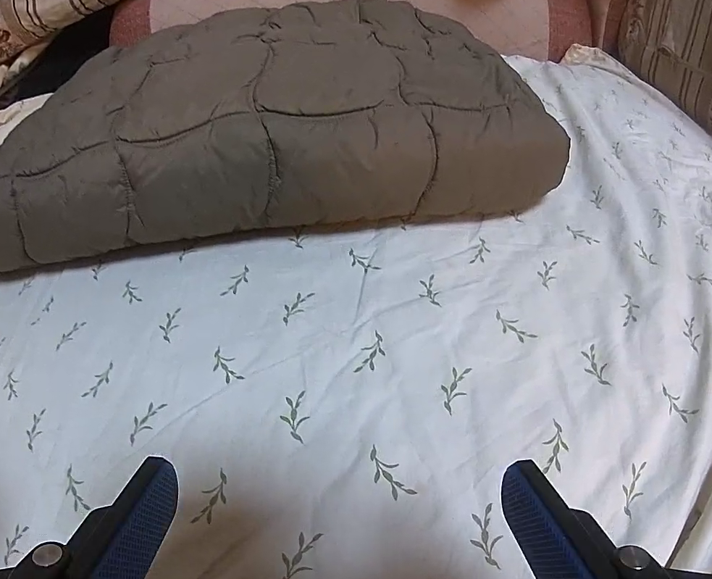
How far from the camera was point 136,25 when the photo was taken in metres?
0.56

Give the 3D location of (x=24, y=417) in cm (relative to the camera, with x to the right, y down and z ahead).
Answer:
(-19.8, 7.0, 20.4)

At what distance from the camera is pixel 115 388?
0.714ft

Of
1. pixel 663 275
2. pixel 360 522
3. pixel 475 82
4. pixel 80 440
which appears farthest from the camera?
pixel 475 82

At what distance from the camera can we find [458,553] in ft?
0.51

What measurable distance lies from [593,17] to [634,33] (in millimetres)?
87

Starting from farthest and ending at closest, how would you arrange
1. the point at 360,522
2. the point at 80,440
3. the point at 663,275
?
the point at 663,275 > the point at 80,440 > the point at 360,522

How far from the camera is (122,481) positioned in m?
0.18

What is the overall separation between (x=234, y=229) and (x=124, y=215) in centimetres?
7.6

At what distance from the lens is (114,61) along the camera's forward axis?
1.237 ft

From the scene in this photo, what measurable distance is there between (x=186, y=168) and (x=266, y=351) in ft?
0.41

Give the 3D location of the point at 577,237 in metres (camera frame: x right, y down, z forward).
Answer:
(0.156, -0.040, 0.287)

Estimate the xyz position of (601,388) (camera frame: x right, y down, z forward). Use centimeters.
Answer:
(12.6, 4.7, 19.9)

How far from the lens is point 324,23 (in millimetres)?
356

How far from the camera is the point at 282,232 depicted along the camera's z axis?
311 mm

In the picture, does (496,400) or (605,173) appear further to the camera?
(605,173)

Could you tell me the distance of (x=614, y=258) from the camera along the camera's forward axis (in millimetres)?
265

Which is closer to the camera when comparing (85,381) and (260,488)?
(260,488)

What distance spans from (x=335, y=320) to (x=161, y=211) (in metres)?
0.14

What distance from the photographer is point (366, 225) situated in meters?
0.31

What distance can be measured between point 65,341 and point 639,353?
1.149 feet

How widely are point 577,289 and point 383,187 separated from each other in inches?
5.33

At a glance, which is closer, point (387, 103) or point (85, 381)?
point (85, 381)
